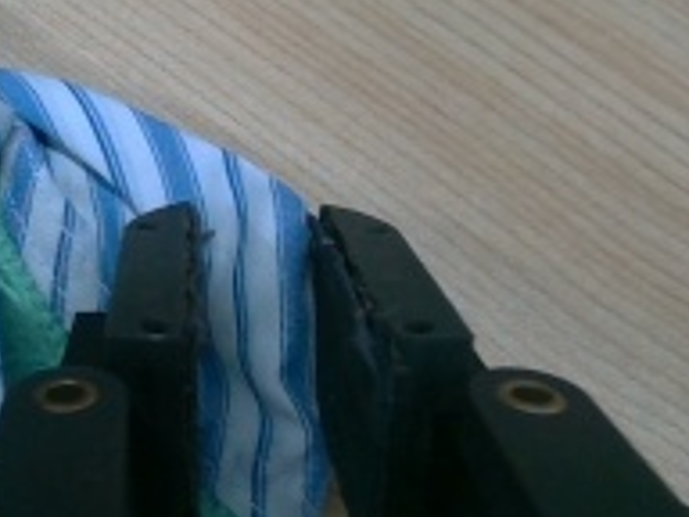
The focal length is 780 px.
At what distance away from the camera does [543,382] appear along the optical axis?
0.073 meters

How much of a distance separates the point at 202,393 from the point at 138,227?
20 millimetres

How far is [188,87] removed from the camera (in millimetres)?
124

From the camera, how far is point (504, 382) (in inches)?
2.83

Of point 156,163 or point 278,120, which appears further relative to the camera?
point 278,120

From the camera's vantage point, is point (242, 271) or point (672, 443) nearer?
point (242, 271)

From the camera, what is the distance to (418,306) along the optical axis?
2.98 inches

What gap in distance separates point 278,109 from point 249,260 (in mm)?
44

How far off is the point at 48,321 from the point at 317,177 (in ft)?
0.168

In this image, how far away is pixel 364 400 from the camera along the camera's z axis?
76 millimetres

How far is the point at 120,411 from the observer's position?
0.202 feet

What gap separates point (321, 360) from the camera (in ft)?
0.286

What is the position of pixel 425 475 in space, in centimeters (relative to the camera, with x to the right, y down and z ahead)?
(0.7, 2.0, 7.5)

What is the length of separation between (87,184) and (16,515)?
0.049 m

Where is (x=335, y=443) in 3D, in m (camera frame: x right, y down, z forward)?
(-0.001, 0.019, 0.085)

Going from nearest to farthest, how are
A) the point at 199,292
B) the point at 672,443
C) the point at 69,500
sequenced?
the point at 69,500 < the point at 199,292 < the point at 672,443

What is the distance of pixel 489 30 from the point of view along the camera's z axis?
13.3cm

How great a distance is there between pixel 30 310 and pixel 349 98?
64 mm

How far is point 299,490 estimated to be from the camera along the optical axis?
0.301 feet

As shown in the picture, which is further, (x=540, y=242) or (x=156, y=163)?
(x=540, y=242)

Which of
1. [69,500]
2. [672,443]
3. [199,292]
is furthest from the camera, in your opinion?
[672,443]

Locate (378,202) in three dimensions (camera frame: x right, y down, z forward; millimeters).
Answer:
(5, -9, 122)

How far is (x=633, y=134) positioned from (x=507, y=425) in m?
0.077
